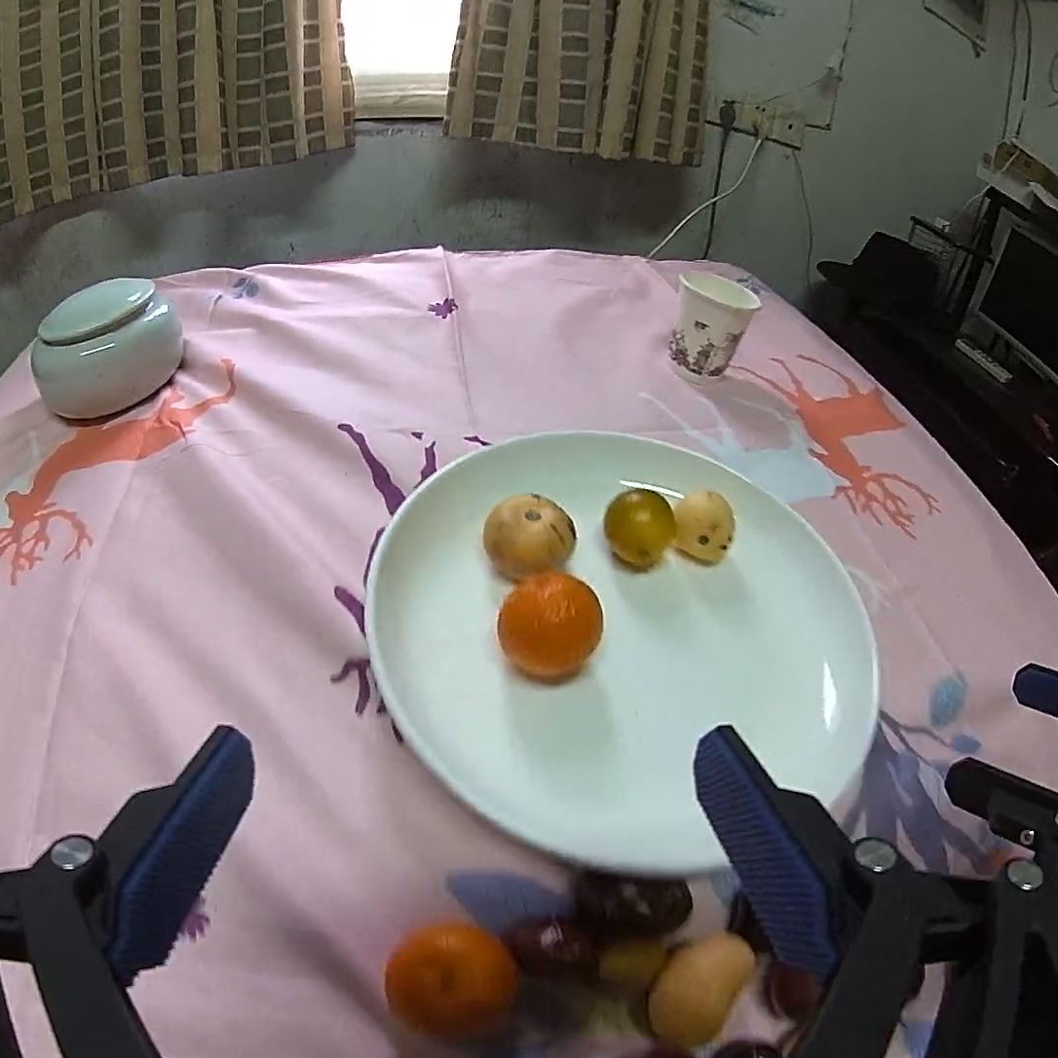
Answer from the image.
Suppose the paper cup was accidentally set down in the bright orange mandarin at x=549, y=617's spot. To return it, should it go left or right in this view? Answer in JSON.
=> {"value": "right"}
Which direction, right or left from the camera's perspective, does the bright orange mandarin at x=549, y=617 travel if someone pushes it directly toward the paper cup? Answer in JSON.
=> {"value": "right"}
